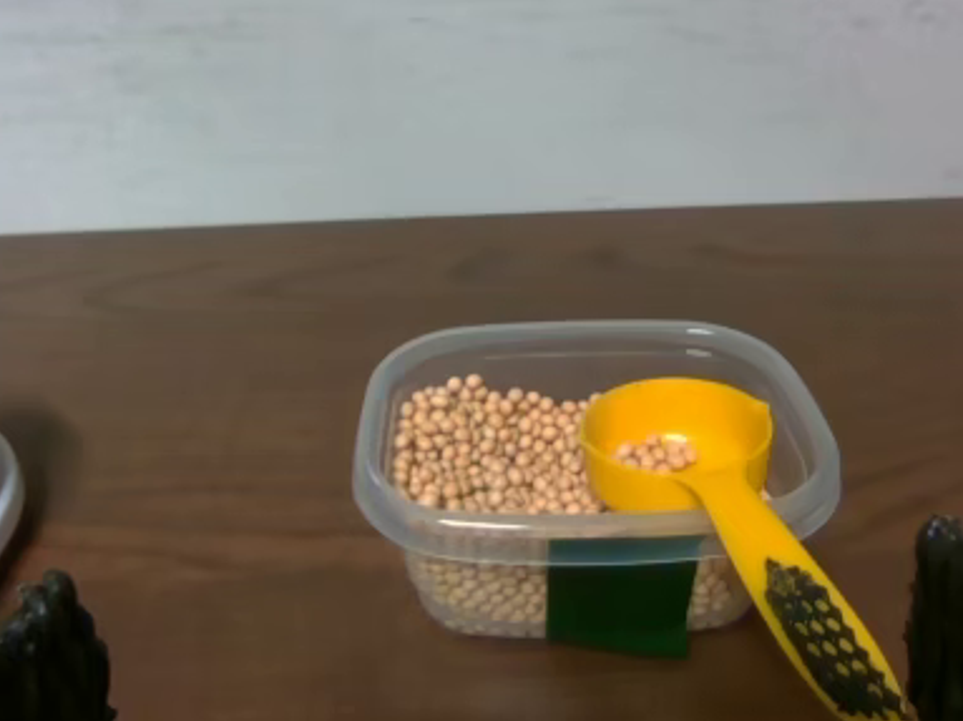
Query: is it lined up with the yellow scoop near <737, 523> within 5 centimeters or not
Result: no
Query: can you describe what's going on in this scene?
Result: a clear plastic container of small round beige beans or peas sits on a dark wood surface, with a yellow scoop resting in it and a green patch on its front. there's a pale wall behind, and dark gripper fingers show at the lower left and right edges. part of another pale, rounded object peeks in at the left.
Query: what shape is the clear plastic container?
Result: rectangular with rounded corners
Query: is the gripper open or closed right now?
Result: it's open
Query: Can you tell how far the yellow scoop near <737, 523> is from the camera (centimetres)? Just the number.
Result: 22.9
